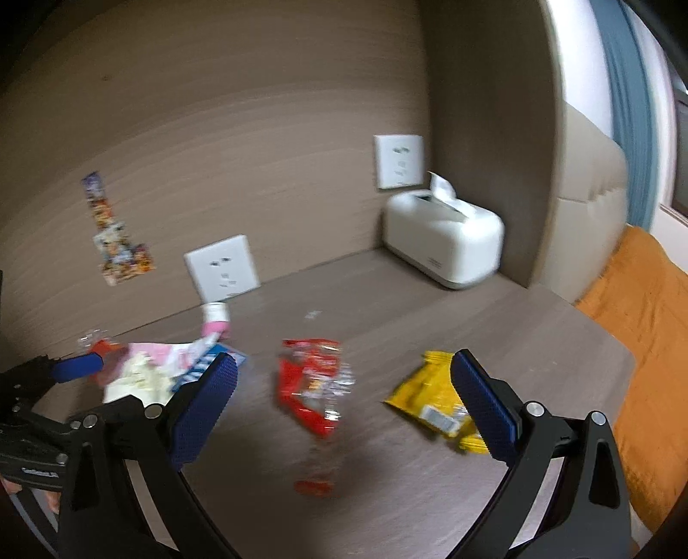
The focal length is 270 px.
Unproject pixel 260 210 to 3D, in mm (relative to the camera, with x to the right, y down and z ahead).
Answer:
(-110, -97, 335)

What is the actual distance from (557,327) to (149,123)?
1.826 feet

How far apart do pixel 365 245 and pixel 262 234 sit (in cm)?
17.2

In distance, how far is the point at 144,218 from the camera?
0.264 meters

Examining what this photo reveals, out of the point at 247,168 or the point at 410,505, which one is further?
the point at 247,168

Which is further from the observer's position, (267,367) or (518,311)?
(518,311)

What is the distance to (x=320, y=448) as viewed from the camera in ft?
0.587

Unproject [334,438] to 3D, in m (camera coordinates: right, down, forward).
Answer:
(-0.007, 0.126, 0.186)

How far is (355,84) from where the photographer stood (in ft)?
0.966

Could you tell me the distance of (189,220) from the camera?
0.296 m

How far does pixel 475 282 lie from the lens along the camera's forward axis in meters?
0.324

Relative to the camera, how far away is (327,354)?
0.224 metres

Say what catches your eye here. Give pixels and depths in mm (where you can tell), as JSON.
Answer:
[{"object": "small red scrap", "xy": [314, 486], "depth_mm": 151}, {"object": "red snack wrapper", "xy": [316, 383], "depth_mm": 192}, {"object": "yellow snack bag", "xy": [434, 409], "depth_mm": 179}, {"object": "orange bed", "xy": [645, 344]}, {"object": "white tissue box", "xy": [445, 241], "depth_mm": 302}]

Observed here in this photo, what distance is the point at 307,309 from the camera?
0.328 meters

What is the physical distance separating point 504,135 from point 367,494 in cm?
41.2

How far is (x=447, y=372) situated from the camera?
0.659 ft

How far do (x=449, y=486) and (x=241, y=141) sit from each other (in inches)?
16.07

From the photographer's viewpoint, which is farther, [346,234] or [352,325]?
[346,234]
